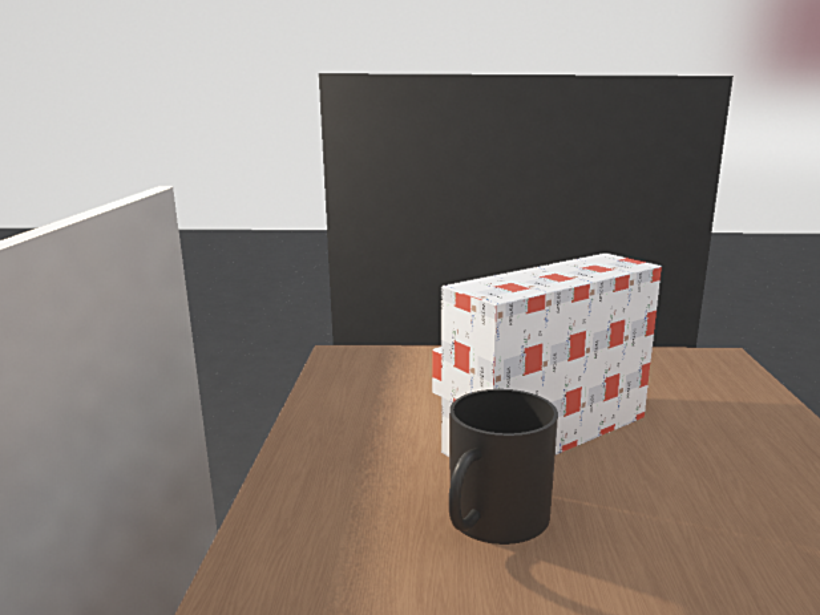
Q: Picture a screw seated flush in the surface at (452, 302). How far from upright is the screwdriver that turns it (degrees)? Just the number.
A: 90
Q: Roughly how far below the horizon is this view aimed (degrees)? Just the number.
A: 17
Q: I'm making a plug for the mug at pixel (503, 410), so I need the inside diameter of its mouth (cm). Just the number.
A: 9
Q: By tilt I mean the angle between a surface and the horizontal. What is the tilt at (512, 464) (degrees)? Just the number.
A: 90
